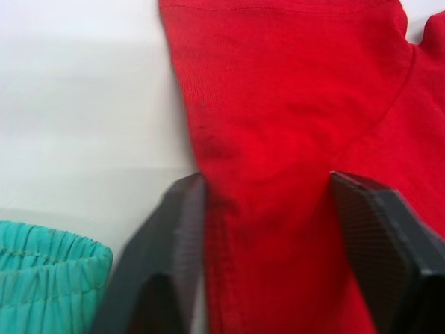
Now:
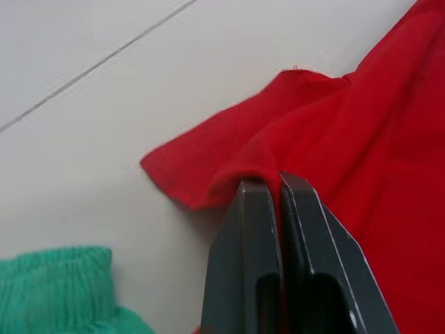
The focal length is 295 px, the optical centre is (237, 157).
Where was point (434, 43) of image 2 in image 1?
out of view
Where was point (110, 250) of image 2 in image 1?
[92, 244]
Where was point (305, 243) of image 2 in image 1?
on the gripper
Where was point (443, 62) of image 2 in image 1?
out of view
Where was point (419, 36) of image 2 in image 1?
out of view
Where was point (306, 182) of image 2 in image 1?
on the gripper
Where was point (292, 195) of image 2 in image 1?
on the gripper
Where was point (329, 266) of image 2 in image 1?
on the gripper
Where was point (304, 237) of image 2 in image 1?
on the gripper
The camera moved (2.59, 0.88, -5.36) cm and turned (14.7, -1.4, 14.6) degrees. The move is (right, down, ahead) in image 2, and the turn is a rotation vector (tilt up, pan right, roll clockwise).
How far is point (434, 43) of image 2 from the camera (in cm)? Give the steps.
Match in image 1: out of view, so can't triangulate
Depth by eye: about 21.7 cm
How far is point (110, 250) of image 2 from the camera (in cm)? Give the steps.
Match in image 1: (92, 244)
Lens distortion: small
With the camera's turn undone = (92, 244) rotated by (-14.7, 1.4, -14.6) degrees = (122, 372)
Parallax in y = 372 - 250 = 122 px
Pixels from centre = 372 - 157 = 215 px
Depth = (focal length * move down - pixels from centre * move ahead) / parallax = (295 * 0.88 - 215 * (-5.36)) / 122 = (259.6 - (-1152.4)) / 122 = 1412 / 122 = 11.6 cm
